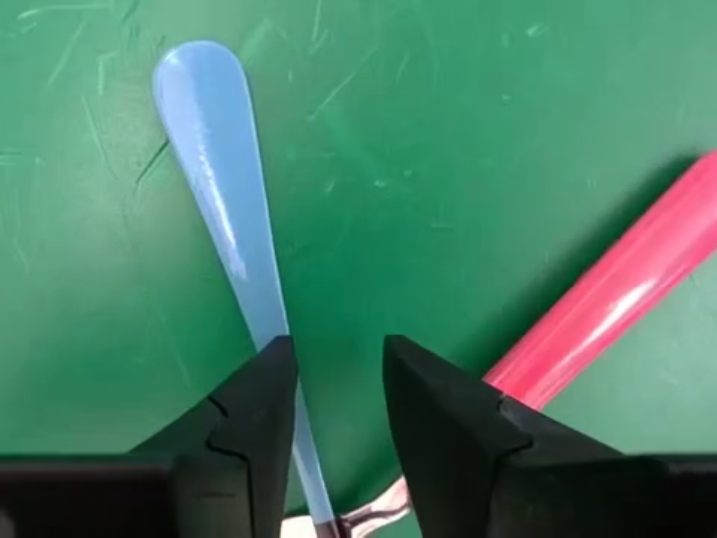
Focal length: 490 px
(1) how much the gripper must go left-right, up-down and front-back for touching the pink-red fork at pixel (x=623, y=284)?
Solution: right by 6.2 cm, up by 1.7 cm, forward by 0.1 cm
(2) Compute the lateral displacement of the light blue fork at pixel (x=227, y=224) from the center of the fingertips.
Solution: left by 2.4 cm
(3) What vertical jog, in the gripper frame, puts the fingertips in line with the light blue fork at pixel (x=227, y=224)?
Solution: up by 3.0 cm
